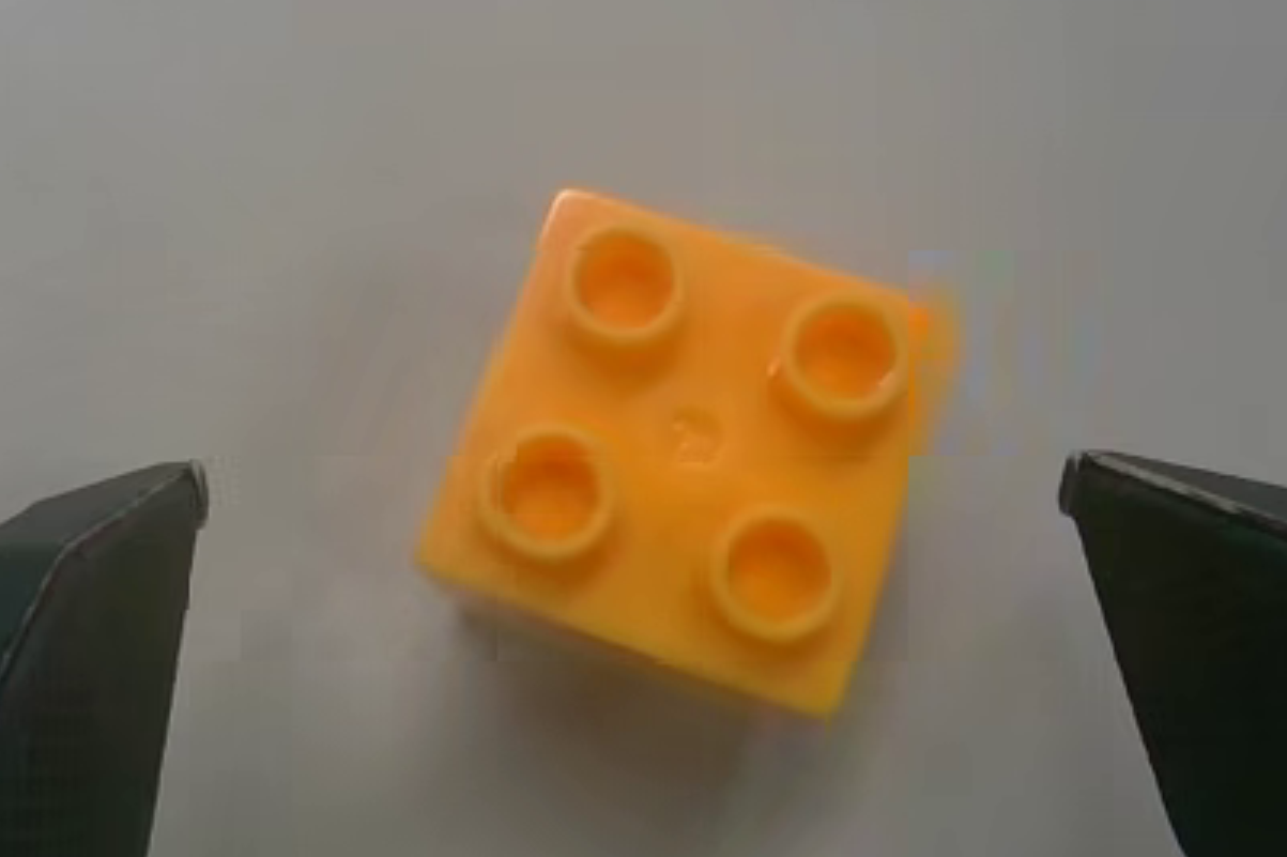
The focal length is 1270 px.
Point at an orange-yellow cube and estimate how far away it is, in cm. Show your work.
Position in the image: (678, 467)
Edge pixels: (484, 379), (899, 517)
Size in the image = sqrt((899 - 484)^2 + (517 - 379)^2) = 437 px
Real size: about 3.3 cm
Depth = focal length * real size / size in the image = 1270 * 3.3 / 437 = 9.6 cm
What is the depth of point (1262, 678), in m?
0.077
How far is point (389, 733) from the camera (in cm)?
11.7
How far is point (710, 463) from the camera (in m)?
0.098
